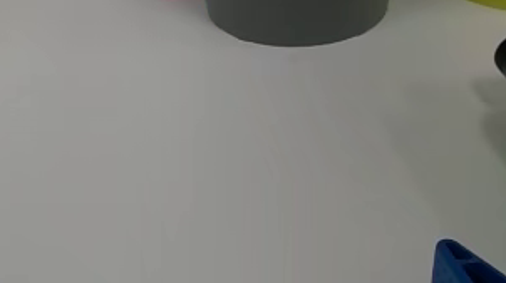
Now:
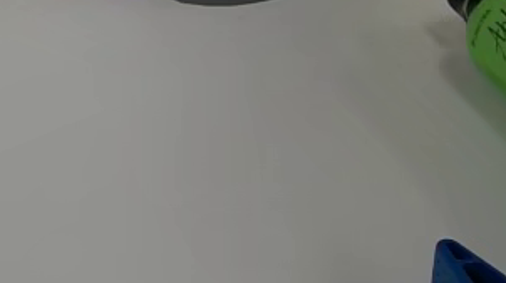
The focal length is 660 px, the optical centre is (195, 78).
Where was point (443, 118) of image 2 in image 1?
[477, 175]
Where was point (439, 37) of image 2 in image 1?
[485, 96]
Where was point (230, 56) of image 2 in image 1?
[280, 95]
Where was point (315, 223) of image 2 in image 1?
[341, 263]
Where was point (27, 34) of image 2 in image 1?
[94, 56]
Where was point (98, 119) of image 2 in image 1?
[150, 143]
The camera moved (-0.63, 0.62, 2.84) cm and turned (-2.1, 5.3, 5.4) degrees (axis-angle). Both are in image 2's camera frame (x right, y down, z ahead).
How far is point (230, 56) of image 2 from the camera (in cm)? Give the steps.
Match in image 1: (280, 95)
Lens distortion: small
Without the rotation = (280, 95) rotated by (2.1, -5.3, -5.4) degrees = (219, 66)
Parallax in x = 219 - 230 = -11 px
Pixels from centre = 219 - 195 = 24 px
Depth = (focal length * move right - pixels from centre * move ahead) / parallax = (660 * (-0.63) - 24 * 2.84) / (-11) = (-415.8 - 68.16) / (-11) = -483.96 / (-11) = 44.0 cm
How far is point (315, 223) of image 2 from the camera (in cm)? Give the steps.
Match in image 1: (341, 263)
Lens distortion: small
Without the rotation = (341, 263) rotated by (2.1, -5.3, -5.4) degrees = (292, 223)
Parallax in x = 292 - 315 = -23 px
Pixels from centre = 292 - 195 = 97 px
Depth = (focal length * move right - pixels from centre * move ahead) / parallax = (660 * (-0.63) - 97 * 2.84) / (-23) = (-415.8 - 275.48) / (-23) = -691.28 / (-23) = 30.1 cm
